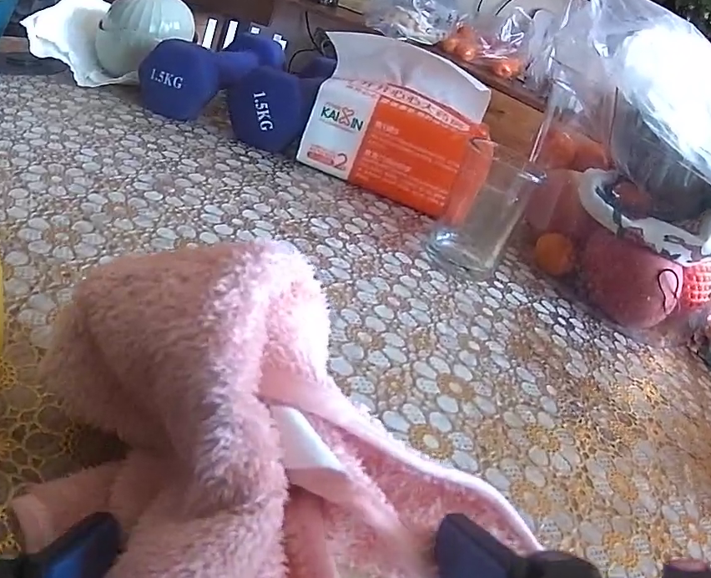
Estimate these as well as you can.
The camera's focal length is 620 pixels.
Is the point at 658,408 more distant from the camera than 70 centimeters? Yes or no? No
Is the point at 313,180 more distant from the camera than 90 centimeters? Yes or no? No
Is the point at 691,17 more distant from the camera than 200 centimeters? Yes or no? No
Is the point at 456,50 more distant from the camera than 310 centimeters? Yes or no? No
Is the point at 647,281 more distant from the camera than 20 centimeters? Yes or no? Yes
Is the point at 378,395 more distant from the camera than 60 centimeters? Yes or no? No
